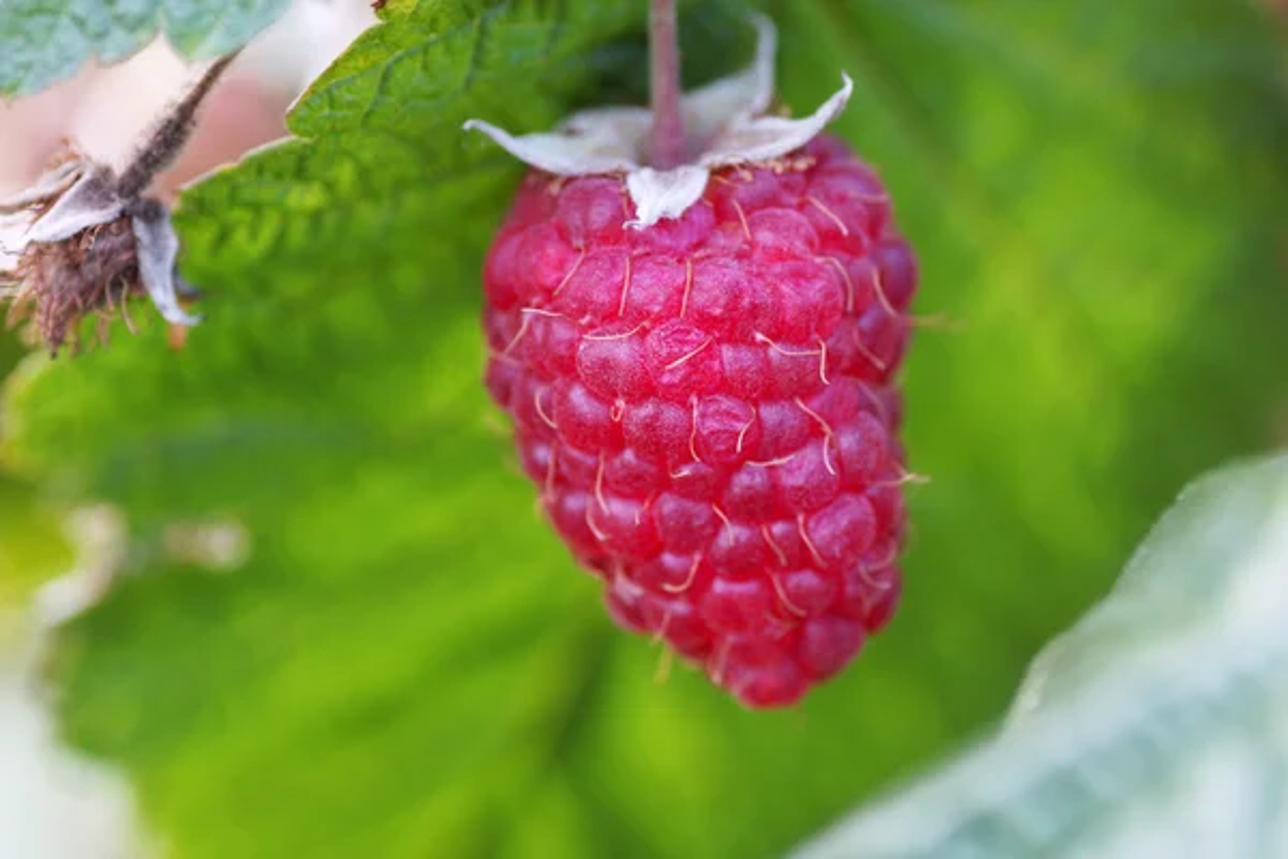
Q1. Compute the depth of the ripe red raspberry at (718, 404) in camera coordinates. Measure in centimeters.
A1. That's 11.7 cm.

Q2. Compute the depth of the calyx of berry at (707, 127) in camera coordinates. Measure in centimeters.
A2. That's 12.8 cm.

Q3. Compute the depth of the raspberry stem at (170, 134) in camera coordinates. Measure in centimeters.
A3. That's 11.8 cm.

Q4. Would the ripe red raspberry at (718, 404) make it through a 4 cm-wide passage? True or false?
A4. True

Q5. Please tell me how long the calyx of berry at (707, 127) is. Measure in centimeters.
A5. It comes to about 1.8 cm.

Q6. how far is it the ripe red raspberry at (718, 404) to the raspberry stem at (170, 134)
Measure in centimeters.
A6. Close to 2.8 cm.

